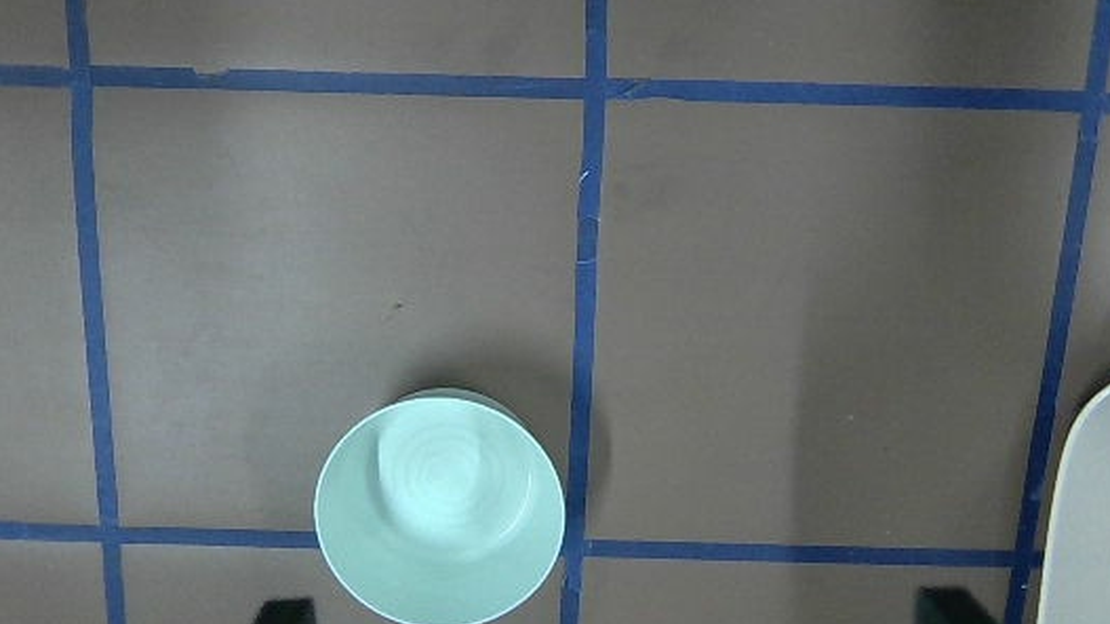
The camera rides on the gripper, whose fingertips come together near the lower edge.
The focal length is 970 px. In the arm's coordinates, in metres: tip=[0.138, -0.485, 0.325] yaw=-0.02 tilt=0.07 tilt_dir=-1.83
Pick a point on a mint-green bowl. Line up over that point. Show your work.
Mint-green bowl: at (437, 502)
Spot straight below the gripper: (574, 274)
Offset right in the picture ≈ -0.074 m
Offset up in the picture ≈ -0.122 m
Picture right, in the arm's axes = (cos(yaw), sin(yaw)) = (cos(-0.02), sin(-0.02)) = (1.000, -0.020)
Picture up, in the arm's axes = (-sin(yaw), cos(yaw)) = (0.020, 1.000)
Move = offset right × picture right + offset up × picture up = -0.074 × (1.000, -0.020) + (-0.122) × (0.020, 1.000) = (-0.076, -0.121) m
Target = tip + move = (0.138, -0.485) + (-0.076, -0.121) = (0.062, -0.606) m
Distance to move = √((-0.076)² + (-0.121)²) = 0.143 m
Lined up already (within 0.02 m)? 0.143 ≥ 0.02, so no
